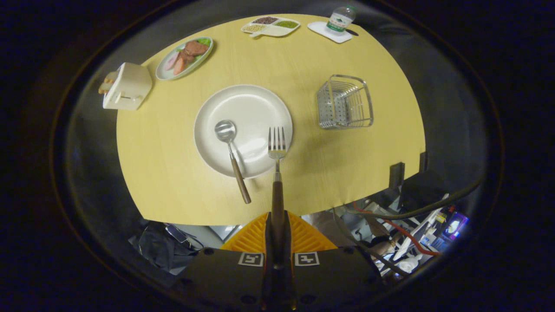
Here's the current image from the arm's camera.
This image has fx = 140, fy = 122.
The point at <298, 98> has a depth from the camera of 27.6 centimeters.
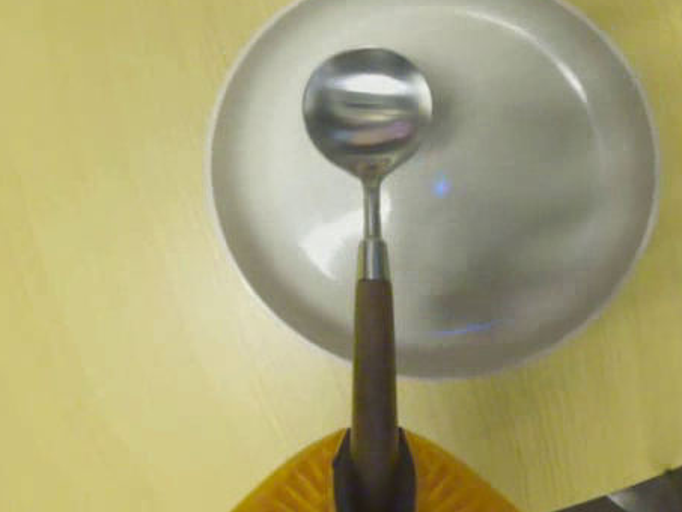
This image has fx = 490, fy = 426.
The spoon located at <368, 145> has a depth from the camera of 17.2 centimeters.
